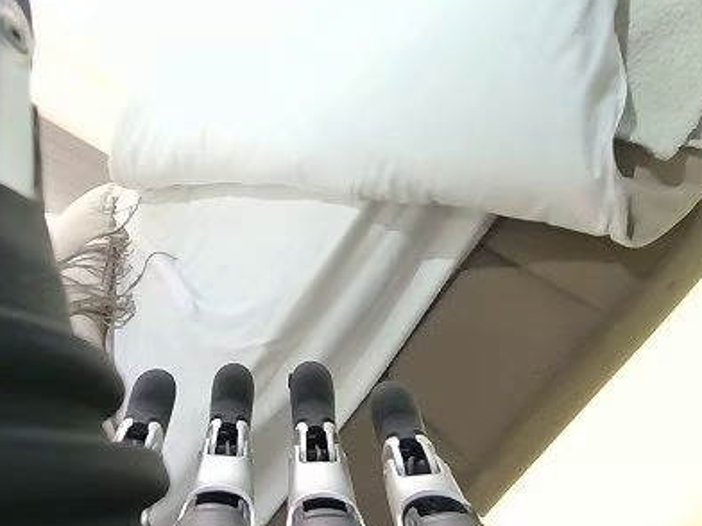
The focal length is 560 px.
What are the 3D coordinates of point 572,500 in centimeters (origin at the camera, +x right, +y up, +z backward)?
(22.6, -25.3, -65.6)

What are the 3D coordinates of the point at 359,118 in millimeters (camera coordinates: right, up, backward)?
(6, 160, -645)

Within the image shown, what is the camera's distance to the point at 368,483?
0.67 meters

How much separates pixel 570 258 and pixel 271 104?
0.41m

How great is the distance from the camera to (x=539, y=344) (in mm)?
622

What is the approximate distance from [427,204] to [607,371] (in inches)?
9.31

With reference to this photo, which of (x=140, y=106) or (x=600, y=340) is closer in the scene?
(x=600, y=340)

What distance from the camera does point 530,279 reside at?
64.8 centimetres

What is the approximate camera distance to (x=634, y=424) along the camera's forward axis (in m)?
0.65

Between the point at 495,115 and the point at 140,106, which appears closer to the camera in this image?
the point at 495,115

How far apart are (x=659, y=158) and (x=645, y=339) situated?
0.17 metres

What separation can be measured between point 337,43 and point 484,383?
43.1cm

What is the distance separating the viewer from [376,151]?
0.63 meters

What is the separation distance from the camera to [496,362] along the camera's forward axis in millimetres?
640

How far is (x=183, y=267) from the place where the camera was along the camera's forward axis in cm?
98.8

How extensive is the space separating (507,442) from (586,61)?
1.183 feet

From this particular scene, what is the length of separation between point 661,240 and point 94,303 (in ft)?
3.40

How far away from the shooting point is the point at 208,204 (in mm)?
1043

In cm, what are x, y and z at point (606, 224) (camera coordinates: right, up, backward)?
(21.3, 3.2, -55.3)

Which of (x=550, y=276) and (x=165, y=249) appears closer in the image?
(x=550, y=276)

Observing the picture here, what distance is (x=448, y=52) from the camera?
1.960 feet
